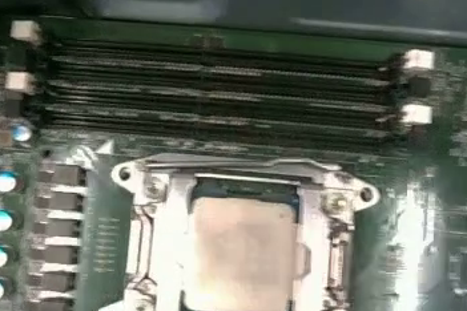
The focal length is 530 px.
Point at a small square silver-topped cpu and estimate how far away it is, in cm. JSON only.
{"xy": [240, 270], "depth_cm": 19.6}
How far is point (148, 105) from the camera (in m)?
0.208
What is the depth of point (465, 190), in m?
0.204
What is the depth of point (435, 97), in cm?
20.8
